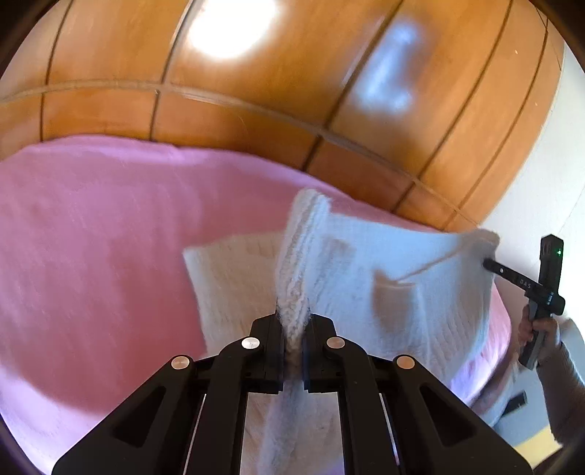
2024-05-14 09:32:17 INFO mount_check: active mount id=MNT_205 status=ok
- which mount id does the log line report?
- The log reports mount id MNT_205.
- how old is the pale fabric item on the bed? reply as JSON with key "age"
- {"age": "can't tell from the photo"}
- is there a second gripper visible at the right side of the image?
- Yes, on the right.
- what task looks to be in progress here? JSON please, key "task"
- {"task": "handling or folding a piece of fabric on a bed"}
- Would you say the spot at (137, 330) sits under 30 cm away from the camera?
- yes
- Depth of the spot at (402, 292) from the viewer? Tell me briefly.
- 16.4 cm or so.
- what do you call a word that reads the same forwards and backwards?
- A palindrome.
